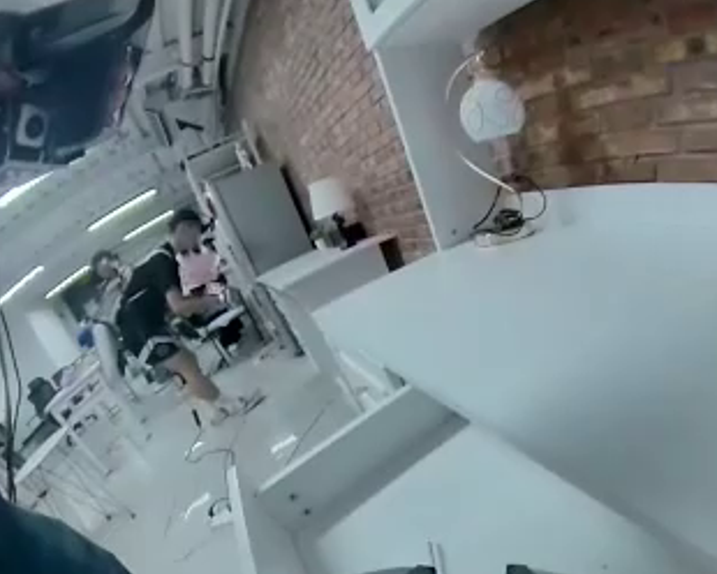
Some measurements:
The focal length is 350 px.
Question: The drawer floor at pixel 549,505 and the surface at 292,262: which one is nearer to the camera?
Answer: The drawer floor at pixel 549,505

Question: Tell me if the surface at 218,376 is nearer to the camera than 100 inches. Reply YES or NO.
Answer: NO

Question: Estimate how far from the lens the surface at 704,339 is. Round it.
Answer: Roughly 8 inches

